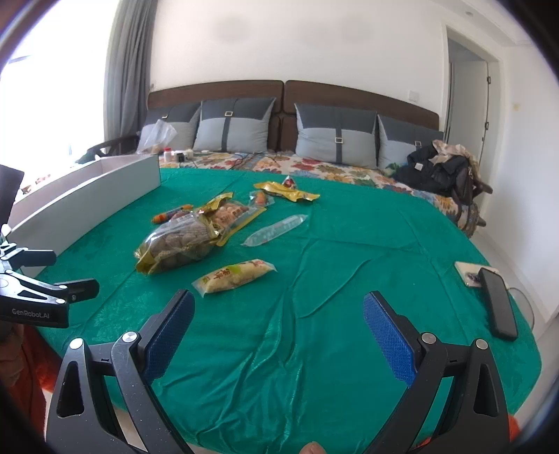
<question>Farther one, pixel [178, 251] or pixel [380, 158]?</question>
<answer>Pixel [380, 158].</answer>
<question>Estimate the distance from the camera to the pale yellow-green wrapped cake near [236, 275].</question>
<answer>10.0 inches.</answer>
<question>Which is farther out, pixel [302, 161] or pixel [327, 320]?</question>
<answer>Pixel [302, 161].</answer>
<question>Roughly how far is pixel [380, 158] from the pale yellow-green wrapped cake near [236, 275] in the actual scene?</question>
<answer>55.5 inches.</answer>
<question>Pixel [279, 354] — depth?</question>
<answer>7.2 inches.</answer>
